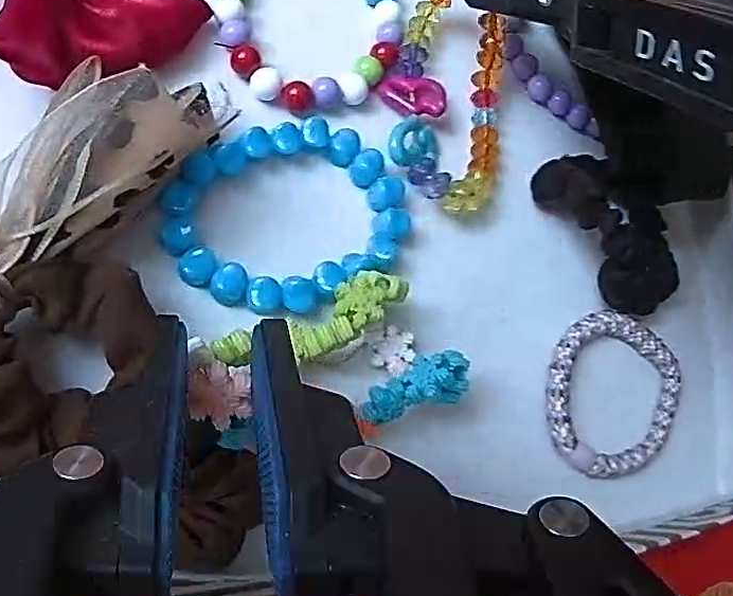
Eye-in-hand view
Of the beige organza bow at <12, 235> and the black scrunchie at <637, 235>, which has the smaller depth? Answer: the beige organza bow
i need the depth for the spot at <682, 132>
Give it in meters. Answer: 0.204m
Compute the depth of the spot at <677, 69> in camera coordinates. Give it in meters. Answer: 0.104m
